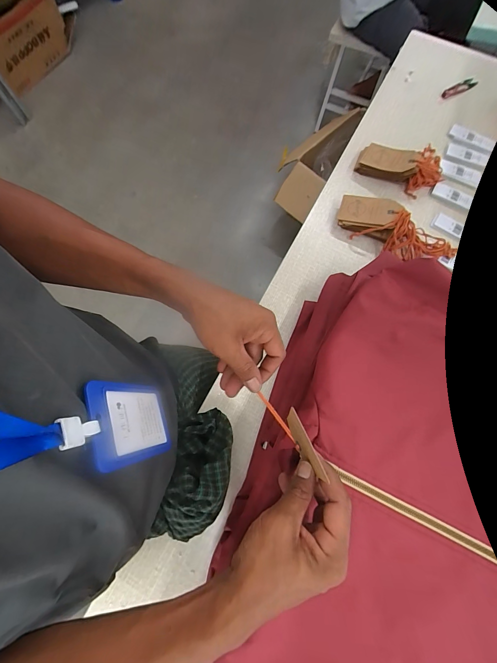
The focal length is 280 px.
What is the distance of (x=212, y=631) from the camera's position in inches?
7.85

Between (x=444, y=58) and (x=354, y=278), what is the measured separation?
64.5cm

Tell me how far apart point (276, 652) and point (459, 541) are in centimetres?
22.4

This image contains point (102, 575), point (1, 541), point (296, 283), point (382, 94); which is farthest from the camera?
point (382, 94)

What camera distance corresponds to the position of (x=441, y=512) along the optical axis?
318 millimetres

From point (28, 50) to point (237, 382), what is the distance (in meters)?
2.261

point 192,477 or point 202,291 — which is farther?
point 192,477

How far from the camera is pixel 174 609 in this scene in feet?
0.723

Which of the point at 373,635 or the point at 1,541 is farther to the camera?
the point at 373,635

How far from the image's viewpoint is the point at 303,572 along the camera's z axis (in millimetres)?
209

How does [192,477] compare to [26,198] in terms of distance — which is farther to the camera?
[192,477]

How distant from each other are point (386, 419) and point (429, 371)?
0.282 feet

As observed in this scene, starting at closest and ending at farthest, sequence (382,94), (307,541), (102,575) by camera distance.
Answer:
(307,541) → (102,575) → (382,94)

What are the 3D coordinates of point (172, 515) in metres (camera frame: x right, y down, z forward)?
(-0.090, 0.218, 0.335)

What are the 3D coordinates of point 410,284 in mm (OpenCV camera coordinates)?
(216, -62, 377)

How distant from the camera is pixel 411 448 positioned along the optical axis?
0.336 m

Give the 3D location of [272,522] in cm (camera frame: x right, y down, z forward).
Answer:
(1.9, 15.3, 22.7)

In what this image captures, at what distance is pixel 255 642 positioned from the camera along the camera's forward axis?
0.932ft

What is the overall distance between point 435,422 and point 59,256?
448 mm

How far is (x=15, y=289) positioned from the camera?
0.624 ft

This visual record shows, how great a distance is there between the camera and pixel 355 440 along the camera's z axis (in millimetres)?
333

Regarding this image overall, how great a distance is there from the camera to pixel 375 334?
1.204 ft

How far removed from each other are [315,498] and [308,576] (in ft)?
0.270
